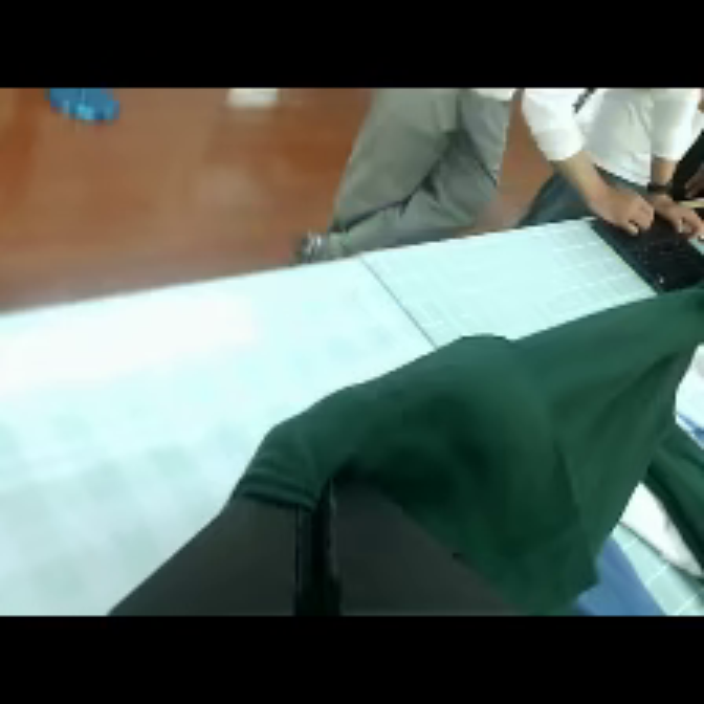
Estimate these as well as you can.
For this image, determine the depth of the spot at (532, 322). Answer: Maybe 123.9 cm.
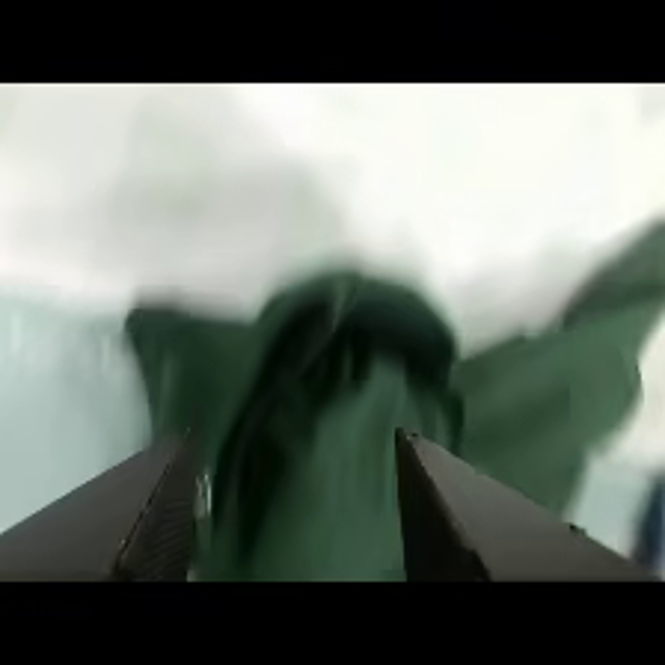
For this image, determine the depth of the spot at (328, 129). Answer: Maybe 30.7 cm.
